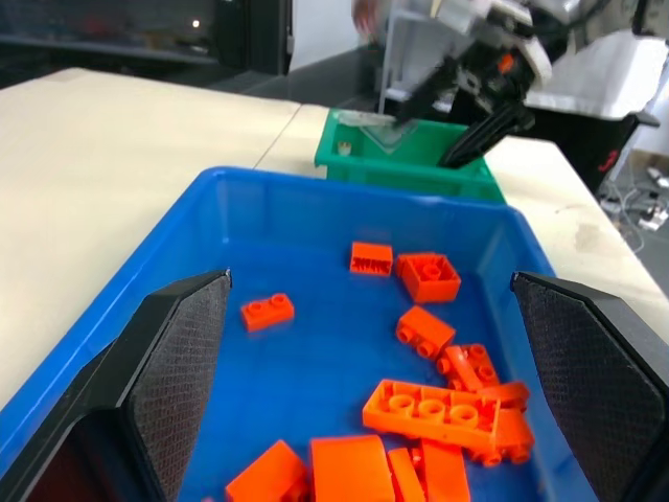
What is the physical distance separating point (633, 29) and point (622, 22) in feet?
0.04

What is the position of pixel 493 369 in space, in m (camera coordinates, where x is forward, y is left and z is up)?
(0.242, -0.094, -0.069)

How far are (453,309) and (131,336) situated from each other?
245 millimetres

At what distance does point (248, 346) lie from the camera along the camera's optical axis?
0.787 feet

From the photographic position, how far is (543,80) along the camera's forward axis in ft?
1.03

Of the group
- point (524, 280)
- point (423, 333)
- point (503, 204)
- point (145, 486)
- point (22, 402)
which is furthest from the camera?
point (503, 204)

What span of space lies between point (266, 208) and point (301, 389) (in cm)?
14.3

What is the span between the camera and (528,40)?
0.30 m

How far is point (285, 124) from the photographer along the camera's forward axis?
575 mm

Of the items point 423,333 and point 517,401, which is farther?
point 423,333

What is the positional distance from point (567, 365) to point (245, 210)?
26.4 centimetres

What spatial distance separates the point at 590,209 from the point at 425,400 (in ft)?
1.22

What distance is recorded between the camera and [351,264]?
302 mm

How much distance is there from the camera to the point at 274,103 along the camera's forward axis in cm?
64.8

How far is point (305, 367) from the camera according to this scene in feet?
0.76

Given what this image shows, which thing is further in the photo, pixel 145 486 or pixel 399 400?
pixel 399 400

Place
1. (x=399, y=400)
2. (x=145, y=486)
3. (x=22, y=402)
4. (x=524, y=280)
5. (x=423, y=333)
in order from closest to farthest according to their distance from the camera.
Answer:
(x=145, y=486) < (x=524, y=280) < (x=22, y=402) < (x=399, y=400) < (x=423, y=333)

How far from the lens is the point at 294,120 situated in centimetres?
59.0

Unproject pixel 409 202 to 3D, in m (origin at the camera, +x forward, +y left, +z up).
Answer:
(0.297, -0.054, 0.037)

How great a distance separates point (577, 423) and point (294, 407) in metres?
0.16

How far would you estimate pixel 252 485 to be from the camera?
0.540ft

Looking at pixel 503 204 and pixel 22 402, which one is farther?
pixel 503 204

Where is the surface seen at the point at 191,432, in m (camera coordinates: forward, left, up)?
(0.076, 0.026, -0.033)
